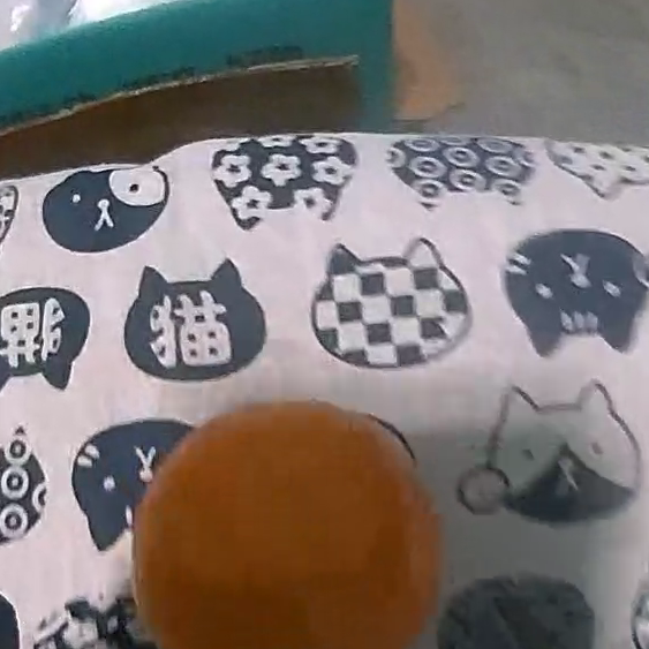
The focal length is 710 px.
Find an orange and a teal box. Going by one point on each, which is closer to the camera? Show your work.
Orange: at (287, 552), depth ≈ 12.7 cm
Teal box: at (89, 57), depth ≈ 30.8 cm
Depths: 12.7 < 30.8
Answer: orange
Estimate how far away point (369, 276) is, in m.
0.183
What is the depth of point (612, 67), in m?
0.722
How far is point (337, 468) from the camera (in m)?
0.131
